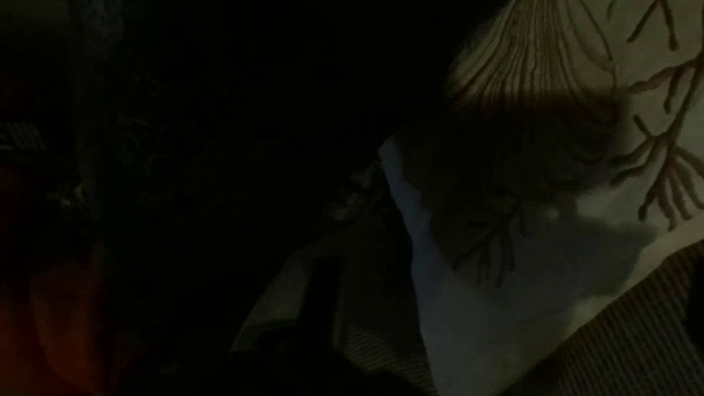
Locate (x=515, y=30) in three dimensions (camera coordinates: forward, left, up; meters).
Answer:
(0.338, -0.088, 0.090)

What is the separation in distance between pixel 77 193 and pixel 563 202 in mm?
606

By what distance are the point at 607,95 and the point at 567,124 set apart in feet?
0.08

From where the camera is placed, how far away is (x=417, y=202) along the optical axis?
411 mm

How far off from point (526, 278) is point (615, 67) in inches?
4.56

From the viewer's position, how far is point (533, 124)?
324 mm

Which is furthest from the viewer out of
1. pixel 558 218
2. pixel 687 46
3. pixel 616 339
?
pixel 616 339

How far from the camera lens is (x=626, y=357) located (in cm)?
36.1

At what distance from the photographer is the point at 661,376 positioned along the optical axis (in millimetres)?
344

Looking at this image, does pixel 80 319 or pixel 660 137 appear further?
pixel 80 319

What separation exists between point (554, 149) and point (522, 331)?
0.334ft

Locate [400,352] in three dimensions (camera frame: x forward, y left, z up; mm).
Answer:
(566, -44, -138)

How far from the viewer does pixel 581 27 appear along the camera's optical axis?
0.30 metres

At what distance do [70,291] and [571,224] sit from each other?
0.61 m

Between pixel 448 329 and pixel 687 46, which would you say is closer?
pixel 687 46

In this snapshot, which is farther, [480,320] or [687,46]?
[480,320]

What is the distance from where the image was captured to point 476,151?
0.36 m

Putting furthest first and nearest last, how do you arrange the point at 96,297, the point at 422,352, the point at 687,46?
the point at 96,297, the point at 422,352, the point at 687,46

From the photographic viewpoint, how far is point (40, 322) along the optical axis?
29.48 inches

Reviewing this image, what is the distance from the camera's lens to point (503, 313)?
0.35 meters

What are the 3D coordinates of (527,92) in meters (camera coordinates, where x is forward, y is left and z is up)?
(0.329, -0.092, 0.055)

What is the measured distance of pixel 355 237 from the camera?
0.72 meters

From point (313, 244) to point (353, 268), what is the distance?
112 mm
